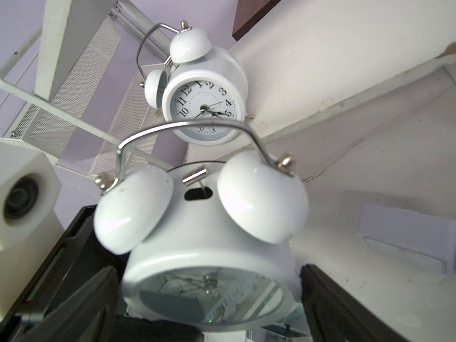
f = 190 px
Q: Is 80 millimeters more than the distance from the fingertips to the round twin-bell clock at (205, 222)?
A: yes
